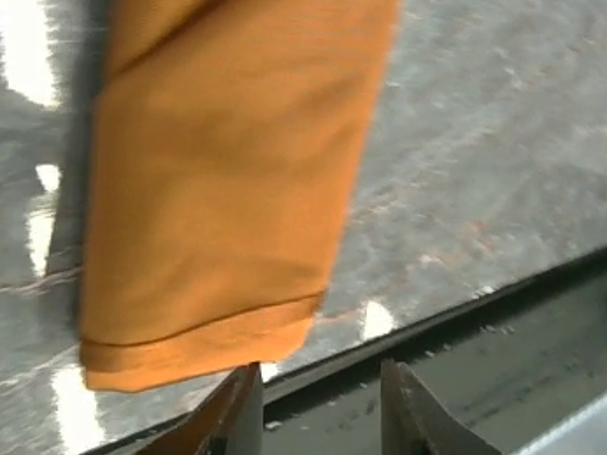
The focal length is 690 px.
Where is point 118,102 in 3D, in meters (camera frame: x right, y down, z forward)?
(-0.043, -0.029, 0.166)

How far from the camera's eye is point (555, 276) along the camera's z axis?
0.376 metres

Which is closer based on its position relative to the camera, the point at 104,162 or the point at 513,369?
the point at 104,162

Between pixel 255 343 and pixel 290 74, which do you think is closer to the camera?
pixel 290 74

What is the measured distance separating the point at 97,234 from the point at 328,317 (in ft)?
0.364

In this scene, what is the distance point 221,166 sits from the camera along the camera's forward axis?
185 millimetres

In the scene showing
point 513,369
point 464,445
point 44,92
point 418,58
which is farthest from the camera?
point 513,369

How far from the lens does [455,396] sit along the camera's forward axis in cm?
34.7

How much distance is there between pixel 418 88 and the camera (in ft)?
0.808

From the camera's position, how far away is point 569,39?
290 mm

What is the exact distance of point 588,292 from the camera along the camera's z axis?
1.308ft

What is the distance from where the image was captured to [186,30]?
0.166 m

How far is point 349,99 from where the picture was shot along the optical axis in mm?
204

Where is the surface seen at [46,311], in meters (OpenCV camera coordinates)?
(-0.070, 0.023, 0.189)

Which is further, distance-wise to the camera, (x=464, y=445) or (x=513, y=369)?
(x=513, y=369)

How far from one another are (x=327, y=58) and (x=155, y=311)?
0.272 ft

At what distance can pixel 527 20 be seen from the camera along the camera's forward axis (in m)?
0.269

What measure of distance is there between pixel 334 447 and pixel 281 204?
0.141 m

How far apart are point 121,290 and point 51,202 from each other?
2.8 centimetres

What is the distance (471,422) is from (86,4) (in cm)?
29.0

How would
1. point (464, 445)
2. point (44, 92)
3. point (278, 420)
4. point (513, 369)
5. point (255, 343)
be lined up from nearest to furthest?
point (464, 445) → point (44, 92) → point (255, 343) → point (278, 420) → point (513, 369)

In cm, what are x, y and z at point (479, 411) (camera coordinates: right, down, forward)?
(9.7, 10.2, 36.8)

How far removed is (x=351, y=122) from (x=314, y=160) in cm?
1.7
